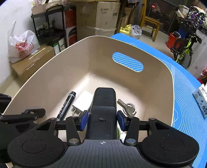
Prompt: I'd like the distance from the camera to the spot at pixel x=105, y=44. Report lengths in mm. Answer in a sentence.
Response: Relative to the camera, the spot at pixel x=105, y=44 sits at a depth of 211 mm.

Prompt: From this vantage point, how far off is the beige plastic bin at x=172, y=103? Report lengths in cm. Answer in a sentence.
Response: Along the camera's viewing axis, the beige plastic bin at x=172, y=103 is 11.9 cm out.

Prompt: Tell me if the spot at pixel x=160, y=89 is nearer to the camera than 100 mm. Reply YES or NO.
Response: NO.

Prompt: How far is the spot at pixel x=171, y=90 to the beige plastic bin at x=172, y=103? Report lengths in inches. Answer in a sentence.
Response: The spot at pixel x=171, y=90 and the beige plastic bin at x=172, y=103 are 1.1 in apart.

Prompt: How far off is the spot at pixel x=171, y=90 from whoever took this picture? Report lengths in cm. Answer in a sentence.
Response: The camera sees the spot at pixel x=171, y=90 at a depth of 13.5 cm.

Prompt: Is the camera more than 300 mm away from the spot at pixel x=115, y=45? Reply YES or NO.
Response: NO.

